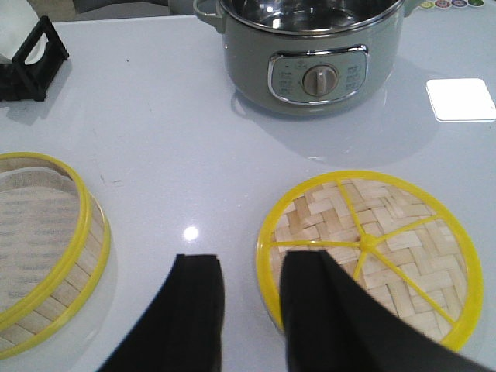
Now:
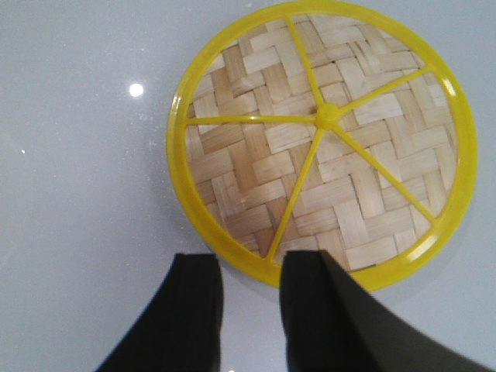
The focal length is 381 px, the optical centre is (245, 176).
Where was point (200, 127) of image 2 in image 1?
[279, 248]
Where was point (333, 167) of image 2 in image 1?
[374, 278]
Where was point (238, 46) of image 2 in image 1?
[304, 197]
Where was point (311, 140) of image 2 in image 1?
[357, 259]
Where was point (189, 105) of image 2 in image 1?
[271, 233]
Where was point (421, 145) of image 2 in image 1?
[438, 267]
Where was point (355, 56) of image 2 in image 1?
[384, 206]
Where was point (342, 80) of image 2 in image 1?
[376, 221]
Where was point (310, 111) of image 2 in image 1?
[355, 240]
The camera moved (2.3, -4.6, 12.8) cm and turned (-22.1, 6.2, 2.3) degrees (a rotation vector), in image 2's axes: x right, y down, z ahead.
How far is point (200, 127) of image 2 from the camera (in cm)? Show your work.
Same point in image 1: (279, 248)
Lens distortion: small
With the camera's turn undone = (279, 248) rotated by (22.1, -6.2, -2.3) degrees = (237, 98)
Parallax in x = 237 - 200 = 37 px
Pixels from centre = 237 - 245 = -8 px
Depth = (focal length * move right - pixels from centre * move ahead) / parallax = (381 * 2.3 - (-8) * 12.8) / 37 = (876.3 - (-102.4)) / 37 = 978.7 / 37 = 26.5 cm
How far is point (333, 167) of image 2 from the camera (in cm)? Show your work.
Same point in image 1: (374, 278)
Lens distortion: small
With the camera's turn undone = (374, 278) rotated by (22.1, -6.2, -2.3) degrees = (327, 123)
Parallax in y = 123 - 167 = -44 px
Pixels from centre = 123 - 176 = -53 px
Depth = (focal length * move down - pixels from centre * move ahead) / parallax = (381 * (-4.6) - (-53) * 12.8) / (-44) = (-1752.6 - (-678.4)) / (-44) = -1074.2 / (-44) = 24.4 cm
